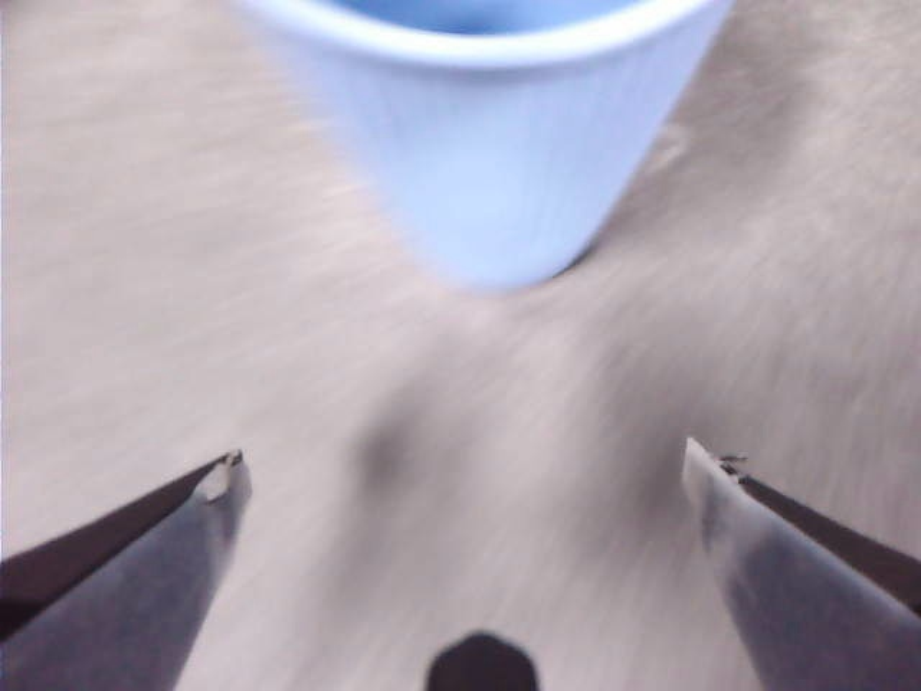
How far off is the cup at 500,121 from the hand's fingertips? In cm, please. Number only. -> 7.5
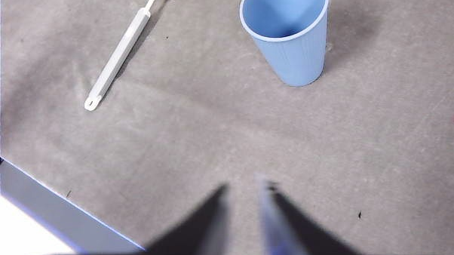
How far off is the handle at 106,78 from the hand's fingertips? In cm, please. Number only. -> 41.8
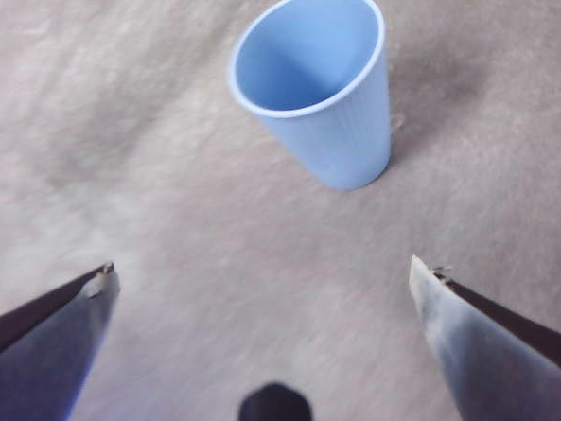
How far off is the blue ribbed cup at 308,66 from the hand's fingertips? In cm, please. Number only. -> 18.0
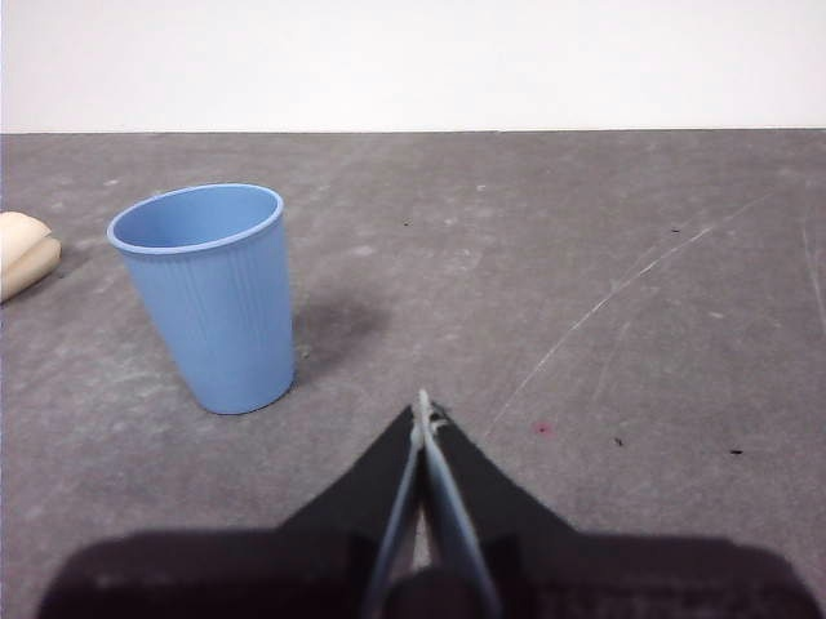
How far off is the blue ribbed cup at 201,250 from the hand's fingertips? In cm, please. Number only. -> 16.6
